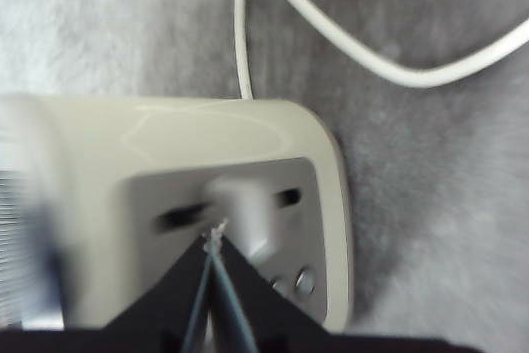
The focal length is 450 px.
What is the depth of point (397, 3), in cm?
22.4
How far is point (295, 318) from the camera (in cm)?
8.6
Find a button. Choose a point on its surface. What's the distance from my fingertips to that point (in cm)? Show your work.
Where the fingertips would meet: at (219, 243), depth: about 13.4 cm
Button: at (306, 280), depth: about 22.0 cm
Forward = object depth - fingertip depth = 22.0 - 13.4 = 8.6 cm
Right of the fingertips: about 4.2 cm
Down from the fingertips: about 3.4 cm
Straight-line distance = sqrt(forward^2 + right^2 + down^2) = sqrt(8.6^2 + 4.2^2 + 3.4^2) = 10.2 cm
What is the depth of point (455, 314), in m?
0.219
